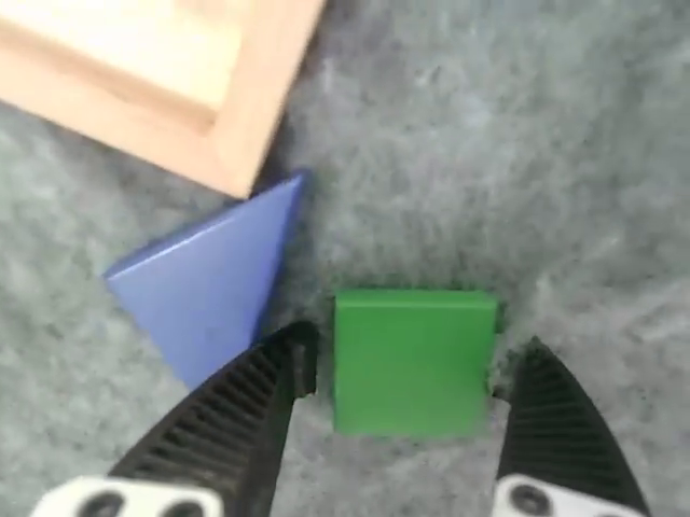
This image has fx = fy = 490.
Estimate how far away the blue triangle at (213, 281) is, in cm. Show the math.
Physical span ≈ 4.1 cm
Opposite edges: (147, 331), (298, 218)
Span in the image = √((298 − 147)² + (331 − 218)²) = 189 px
Distance = focal length × physical span ÷ span in the image = 490 × 4.1 ÷ 189 = 10.6 cm
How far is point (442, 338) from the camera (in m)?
0.11
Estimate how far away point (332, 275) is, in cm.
11.3
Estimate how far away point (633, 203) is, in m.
0.10
